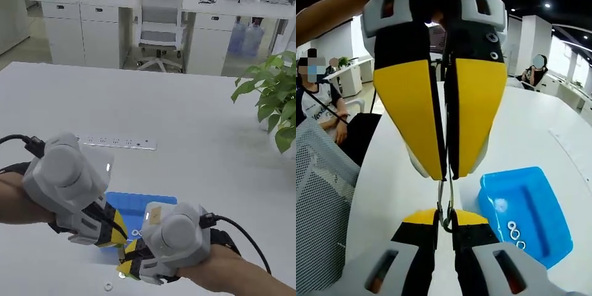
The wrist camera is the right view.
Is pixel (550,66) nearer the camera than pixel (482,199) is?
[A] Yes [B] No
B
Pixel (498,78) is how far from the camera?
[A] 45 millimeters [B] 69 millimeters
A
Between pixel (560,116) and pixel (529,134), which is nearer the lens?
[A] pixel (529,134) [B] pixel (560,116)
A
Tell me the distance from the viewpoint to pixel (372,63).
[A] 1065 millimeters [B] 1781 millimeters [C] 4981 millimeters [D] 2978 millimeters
D
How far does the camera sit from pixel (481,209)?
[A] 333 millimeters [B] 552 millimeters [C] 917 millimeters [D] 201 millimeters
D
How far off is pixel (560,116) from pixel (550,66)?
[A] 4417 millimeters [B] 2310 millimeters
A
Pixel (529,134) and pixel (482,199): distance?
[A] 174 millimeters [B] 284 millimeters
B
